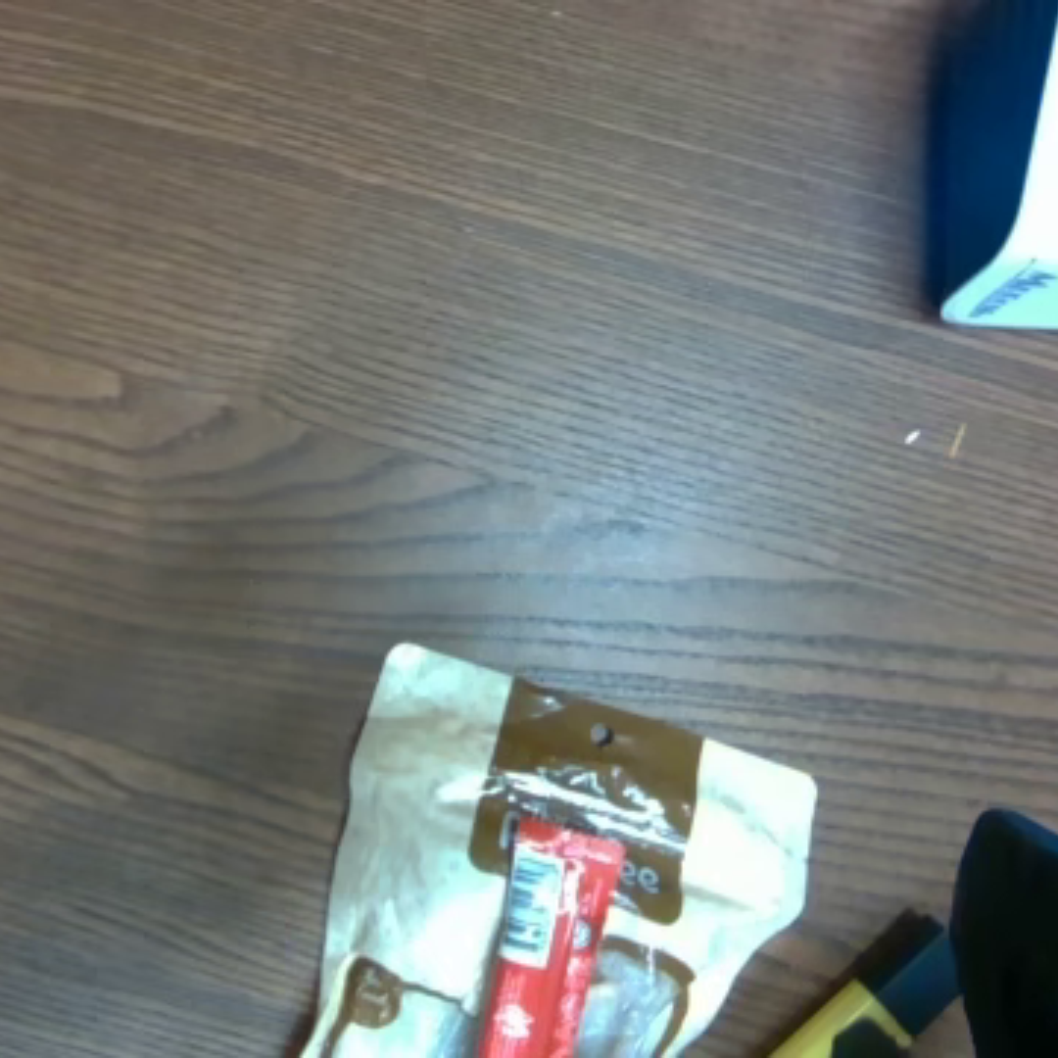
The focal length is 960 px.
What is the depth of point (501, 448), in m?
0.33
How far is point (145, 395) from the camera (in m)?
0.33
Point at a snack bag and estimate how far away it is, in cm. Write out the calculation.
Position in the image: (489, 750)
Opposite edges: (338, 847), (790, 922)
Size in the image = √((790 − 338)² + (922 − 847)²) = 458 px
Actual size ≈ 15.3 cm
Distance = focal length × actual size ÷ size in the image = 960 × 15.3 ÷ 458 = 32.1 cm
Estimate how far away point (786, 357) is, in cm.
33.7
